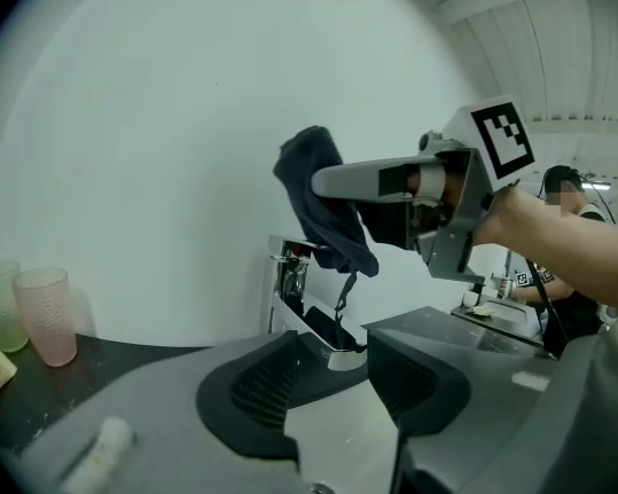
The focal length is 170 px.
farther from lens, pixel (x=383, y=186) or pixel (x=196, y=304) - pixel (x=196, y=304)
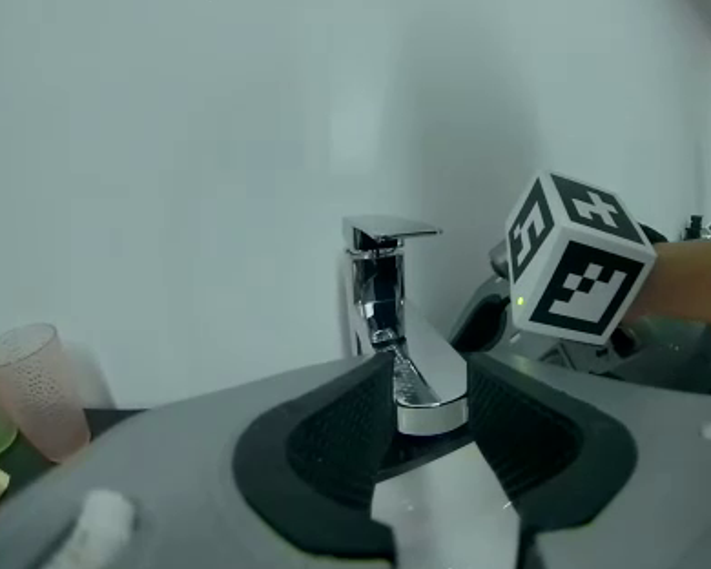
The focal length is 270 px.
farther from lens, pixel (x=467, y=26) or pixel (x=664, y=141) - pixel (x=664, y=141)
